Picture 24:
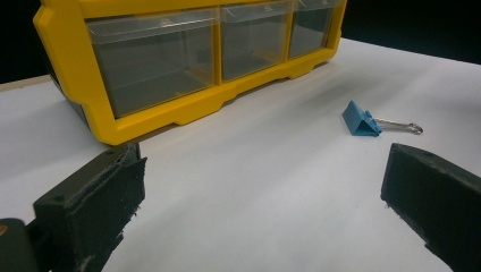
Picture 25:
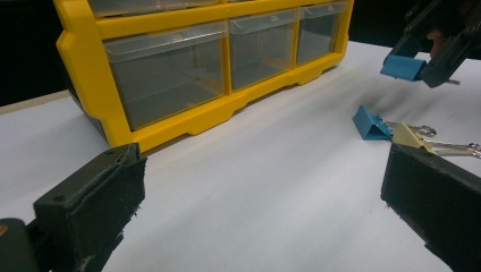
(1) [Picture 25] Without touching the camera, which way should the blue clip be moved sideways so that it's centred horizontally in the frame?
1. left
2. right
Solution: 1
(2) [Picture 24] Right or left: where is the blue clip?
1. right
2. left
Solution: 1
